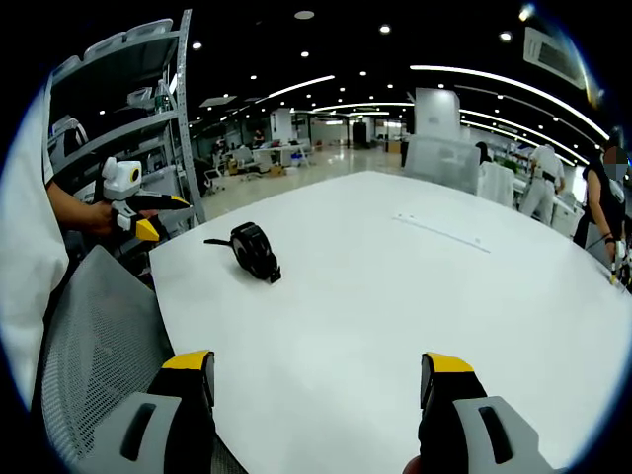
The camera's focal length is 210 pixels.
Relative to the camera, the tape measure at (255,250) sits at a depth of 33.7 centimetres.
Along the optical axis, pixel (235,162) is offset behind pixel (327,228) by 417.5 centimetres.
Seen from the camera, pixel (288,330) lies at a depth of 25.1 centimetres.
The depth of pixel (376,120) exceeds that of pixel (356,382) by 479.9 centimetres.
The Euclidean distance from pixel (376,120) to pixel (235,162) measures 404.7 centimetres.
